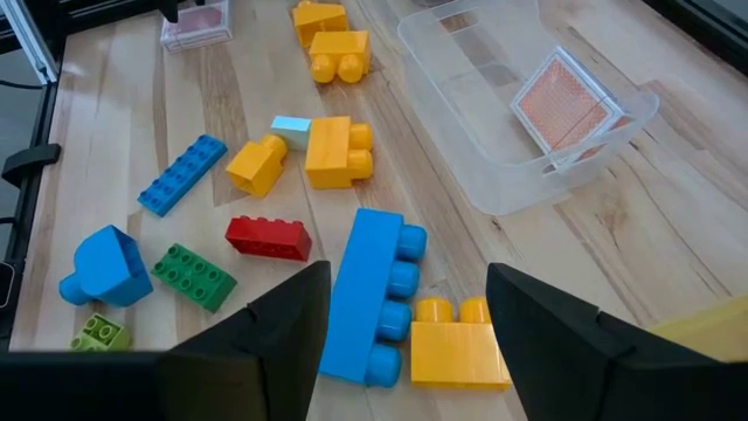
Question: Suppose the picture is drawn on a screen starting at its top row. Which shows up first, the long blue plastic brick at pixel (161,194) or the yellow plastic brick at pixel (456,356)? Answer in JSON.
Answer: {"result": "the long blue plastic brick"}

Question: Suppose the picture is drawn on a screen starting at its bottom row. Which shows up first, the yellow plastic brick at pixel (456,356) or the long blue plastic brick at pixel (161,194)? Answer in JSON.
Answer: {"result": "the yellow plastic brick"}

Question: With left and right reversed by mistake, which of the yellow plastic brick at pixel (456,356) or the long blue plastic brick at pixel (161,194) would be picked as 'the one on the left'? Answer in JSON.
Answer: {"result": "the yellow plastic brick"}

Question: Which edge should a side-to-side scan start from, right or left, if the yellow plastic brick at pixel (456,356) is meant to come ahead of the long blue plastic brick at pixel (161,194)? Answer in JSON.
Answer: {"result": "right"}

